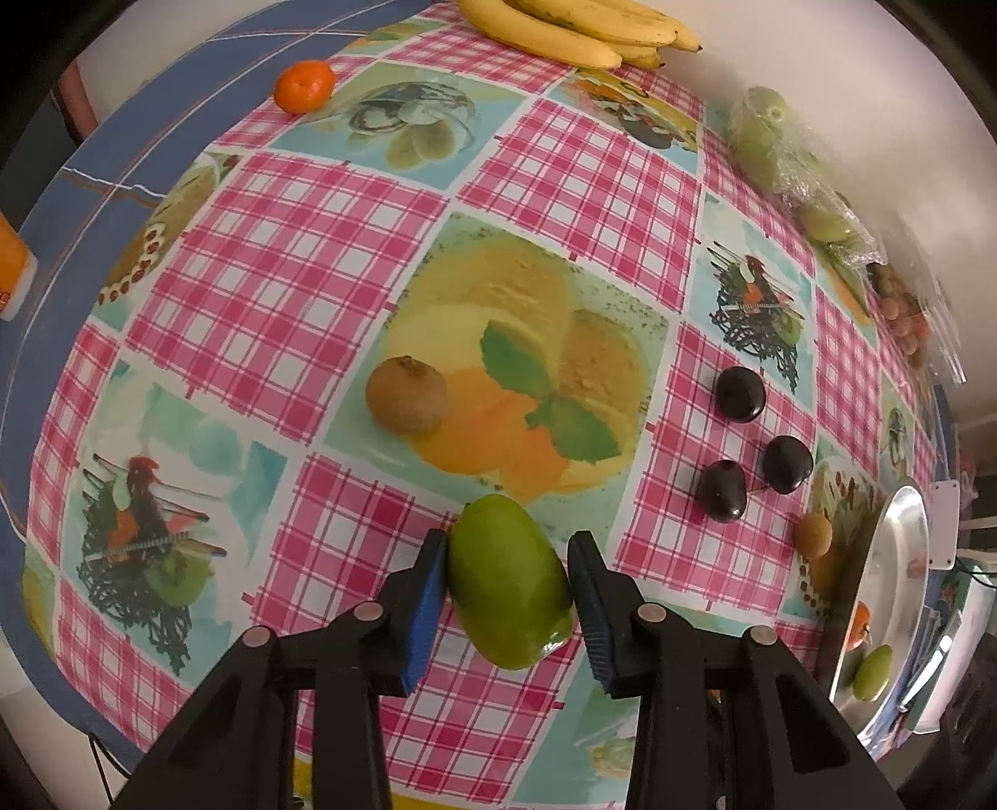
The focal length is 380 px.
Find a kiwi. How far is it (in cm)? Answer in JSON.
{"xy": [406, 392], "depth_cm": 11.3}
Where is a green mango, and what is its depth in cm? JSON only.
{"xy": [510, 594], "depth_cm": 9.7}
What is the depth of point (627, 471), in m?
0.149
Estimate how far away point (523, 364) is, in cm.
14.5
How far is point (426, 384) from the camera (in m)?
0.115
